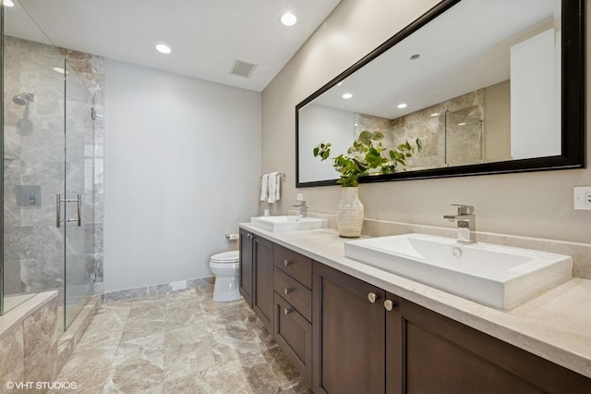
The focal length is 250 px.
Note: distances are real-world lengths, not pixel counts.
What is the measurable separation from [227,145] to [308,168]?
4.41 feet

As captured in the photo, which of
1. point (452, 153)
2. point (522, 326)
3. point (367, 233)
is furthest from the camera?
point (367, 233)

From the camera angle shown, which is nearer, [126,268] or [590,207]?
[590,207]

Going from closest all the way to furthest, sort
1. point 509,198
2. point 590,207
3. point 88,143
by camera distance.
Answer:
point 590,207 < point 509,198 < point 88,143

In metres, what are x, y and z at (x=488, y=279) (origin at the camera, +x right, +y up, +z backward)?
(0.45, -0.19, -0.58)

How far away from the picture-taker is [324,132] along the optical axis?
207 cm

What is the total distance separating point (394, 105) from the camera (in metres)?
1.47

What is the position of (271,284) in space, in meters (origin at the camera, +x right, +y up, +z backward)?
(-0.16, -0.57, -1.61)

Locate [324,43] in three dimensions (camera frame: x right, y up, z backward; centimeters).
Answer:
(24, 125, -202)

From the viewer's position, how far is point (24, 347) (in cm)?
122

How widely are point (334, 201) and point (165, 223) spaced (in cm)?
197

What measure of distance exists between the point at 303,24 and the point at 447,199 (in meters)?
1.82

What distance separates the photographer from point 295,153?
248 cm

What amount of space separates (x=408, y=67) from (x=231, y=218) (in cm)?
248

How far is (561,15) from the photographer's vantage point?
2.73 feet

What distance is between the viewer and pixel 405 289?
70cm

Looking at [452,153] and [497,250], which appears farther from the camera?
[452,153]

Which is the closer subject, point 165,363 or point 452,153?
point 452,153

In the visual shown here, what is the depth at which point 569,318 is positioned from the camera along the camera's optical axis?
0.52 m

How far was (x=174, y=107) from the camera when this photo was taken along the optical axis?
9.22 feet

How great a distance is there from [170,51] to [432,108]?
2.45 meters

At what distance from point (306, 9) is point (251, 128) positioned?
1.60 meters

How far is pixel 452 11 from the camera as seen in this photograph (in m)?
1.13
